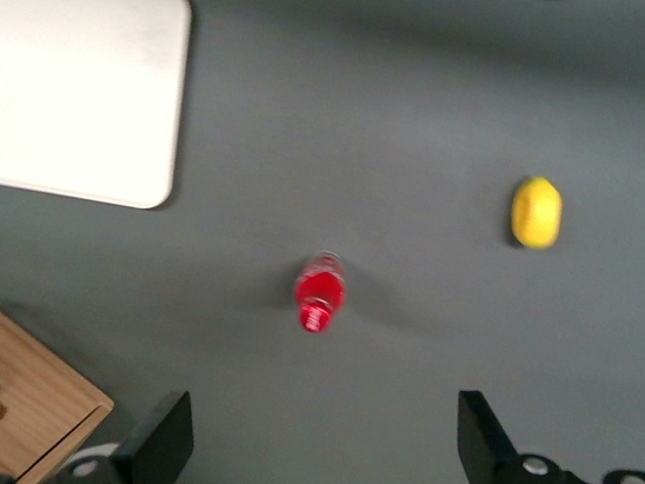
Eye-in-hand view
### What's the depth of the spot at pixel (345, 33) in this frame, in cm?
54.7 cm

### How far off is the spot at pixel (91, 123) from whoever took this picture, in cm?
58.1 cm

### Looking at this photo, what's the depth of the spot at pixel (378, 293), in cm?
60.0 cm

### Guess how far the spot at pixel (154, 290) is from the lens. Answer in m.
0.615 m

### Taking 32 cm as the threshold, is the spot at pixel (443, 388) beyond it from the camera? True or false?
true

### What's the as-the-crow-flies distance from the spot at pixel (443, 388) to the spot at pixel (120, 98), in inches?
22.3 in

